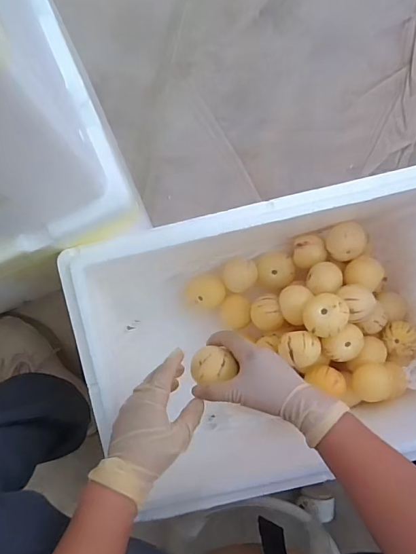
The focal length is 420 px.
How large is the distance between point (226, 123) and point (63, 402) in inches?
18.80

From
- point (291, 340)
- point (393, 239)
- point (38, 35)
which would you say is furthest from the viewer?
point (393, 239)

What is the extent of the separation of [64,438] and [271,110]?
570mm

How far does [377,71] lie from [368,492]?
631 mm

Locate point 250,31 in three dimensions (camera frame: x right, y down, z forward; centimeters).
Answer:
(6.3, -37.1, 70.9)

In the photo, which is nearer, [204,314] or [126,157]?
[204,314]

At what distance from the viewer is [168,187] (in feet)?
2.211

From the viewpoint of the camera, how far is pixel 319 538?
539mm

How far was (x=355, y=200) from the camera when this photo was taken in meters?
0.448

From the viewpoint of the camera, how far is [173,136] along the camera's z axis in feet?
2.240

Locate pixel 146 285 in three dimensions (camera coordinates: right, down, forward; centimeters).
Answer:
(-8.8, 1.5, 60.2)

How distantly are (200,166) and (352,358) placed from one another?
1.196 ft

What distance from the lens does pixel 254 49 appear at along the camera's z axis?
706 millimetres

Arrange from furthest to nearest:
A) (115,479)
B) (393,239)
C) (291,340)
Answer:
(393,239) > (291,340) > (115,479)

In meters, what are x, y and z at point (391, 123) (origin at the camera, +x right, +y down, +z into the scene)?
(0.281, -0.231, 0.700)

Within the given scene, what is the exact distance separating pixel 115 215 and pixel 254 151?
0.347 m

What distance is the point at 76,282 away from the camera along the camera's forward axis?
16.93 inches

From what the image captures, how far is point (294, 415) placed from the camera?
370mm

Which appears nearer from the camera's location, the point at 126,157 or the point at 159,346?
the point at 159,346

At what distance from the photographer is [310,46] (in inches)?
28.08

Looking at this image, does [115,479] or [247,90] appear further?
[247,90]

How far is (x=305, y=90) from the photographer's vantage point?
710 mm

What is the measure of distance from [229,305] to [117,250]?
21.7 cm
